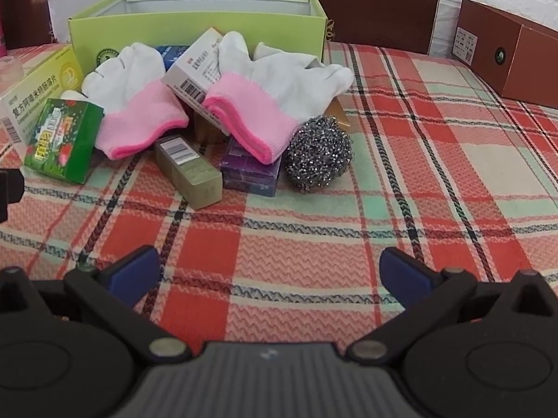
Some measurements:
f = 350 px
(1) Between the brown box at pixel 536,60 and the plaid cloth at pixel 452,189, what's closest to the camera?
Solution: the plaid cloth
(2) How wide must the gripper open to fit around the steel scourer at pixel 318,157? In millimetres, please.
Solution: 53 millimetres
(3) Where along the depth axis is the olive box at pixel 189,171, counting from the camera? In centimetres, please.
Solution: 22.1 centimetres
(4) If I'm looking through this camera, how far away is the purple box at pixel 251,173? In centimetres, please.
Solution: 23.0 centimetres
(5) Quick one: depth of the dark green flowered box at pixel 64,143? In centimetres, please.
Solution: 22.6 centimetres
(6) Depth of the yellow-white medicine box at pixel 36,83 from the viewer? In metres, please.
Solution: 0.251 metres
